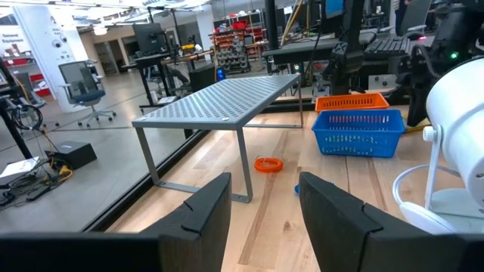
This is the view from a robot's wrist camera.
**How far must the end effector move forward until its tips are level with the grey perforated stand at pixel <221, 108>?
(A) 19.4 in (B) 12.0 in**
(B) 12.0 in

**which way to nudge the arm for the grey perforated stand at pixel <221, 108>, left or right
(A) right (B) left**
(B) left

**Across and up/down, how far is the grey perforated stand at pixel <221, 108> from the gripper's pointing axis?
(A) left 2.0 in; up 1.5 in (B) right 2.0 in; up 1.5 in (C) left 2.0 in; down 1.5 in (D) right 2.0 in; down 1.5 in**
(C) left 2.0 in; down 1.5 in

